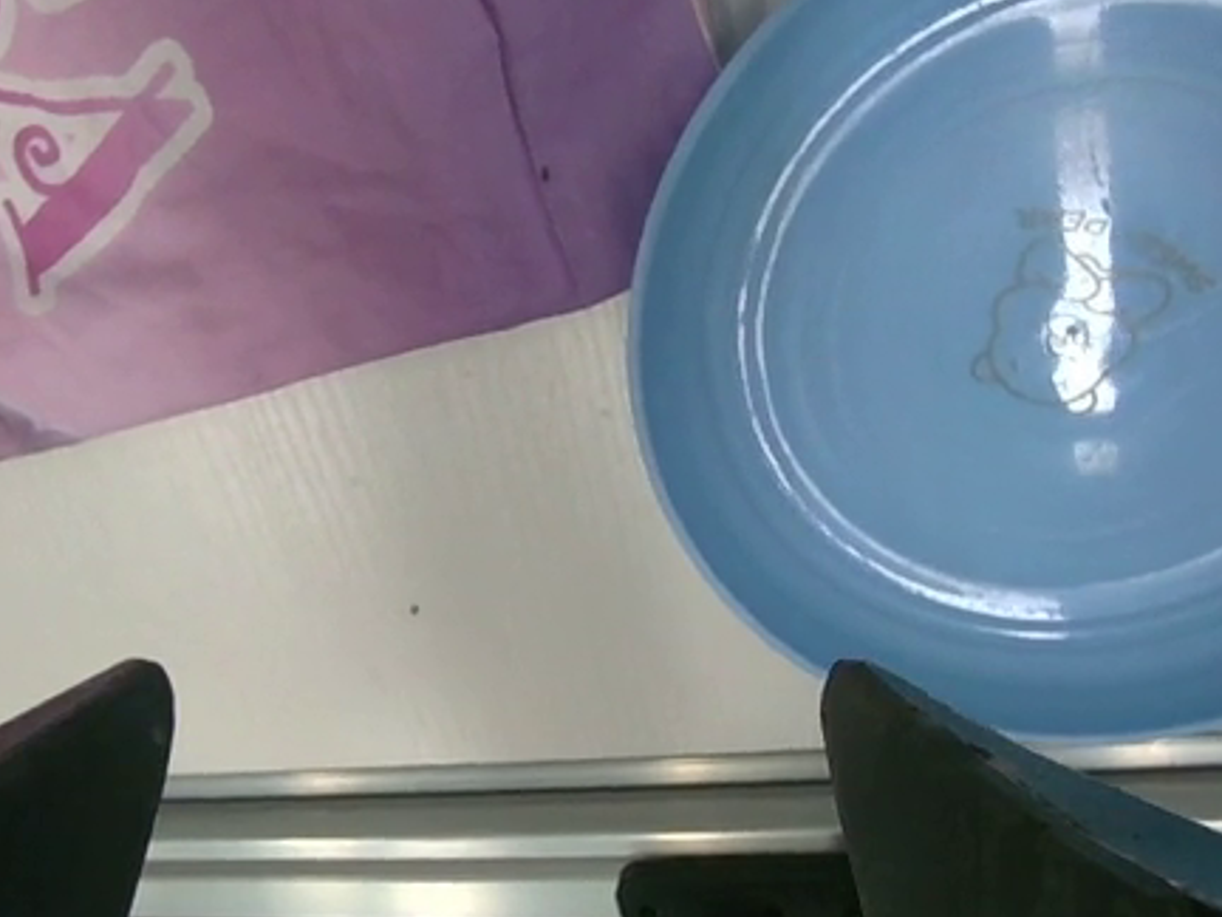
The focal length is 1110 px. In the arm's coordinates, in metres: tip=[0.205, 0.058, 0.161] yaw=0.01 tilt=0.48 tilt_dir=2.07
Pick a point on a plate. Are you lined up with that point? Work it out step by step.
Plate: at (1033, 267)
Where the gripper would land: (628, 386)
Error right in the image ~ 0.087 m
Error up in the image ~ 0.029 m
Image right, in the arm's axes = (cos(yaw), sin(yaw)) = (cos(0.01), sin(0.01)) = (1.000, 0.010)
Image up, in the arm's axes = (-sin(yaw), cos(yaw)) = (-0.010, 1.000)
Move = error right * image right + error up * image up = 0.087 * (1.000, 0.010) + 0.029 * (-0.010, 1.000) = (0.087, 0.030) m
Target = tip + move = (0.205, 0.058) + (0.087, 0.030) = (0.292, 0.088) m
Length of the move = sqrt(0.087**2 + 0.030**2) = 0.092 m
Lined up (within 0.02 m)? 0.092 >= 0.02, so no
